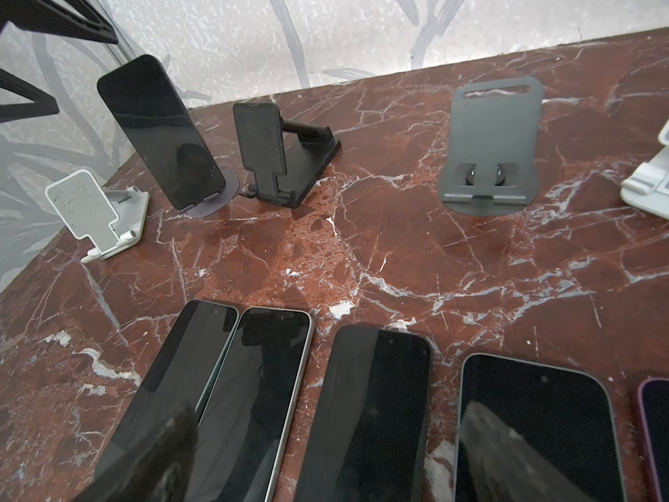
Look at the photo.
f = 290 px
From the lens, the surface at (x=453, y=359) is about 200 mm away.
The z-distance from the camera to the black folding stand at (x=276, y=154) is 303 mm.
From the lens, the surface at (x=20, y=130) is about 495 mm away.
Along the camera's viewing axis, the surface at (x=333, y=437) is 190 mm out.
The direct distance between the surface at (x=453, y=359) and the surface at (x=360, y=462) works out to 85 mm.
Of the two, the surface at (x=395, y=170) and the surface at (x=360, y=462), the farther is the surface at (x=395, y=170).
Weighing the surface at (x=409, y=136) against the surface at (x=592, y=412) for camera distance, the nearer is the surface at (x=592, y=412).
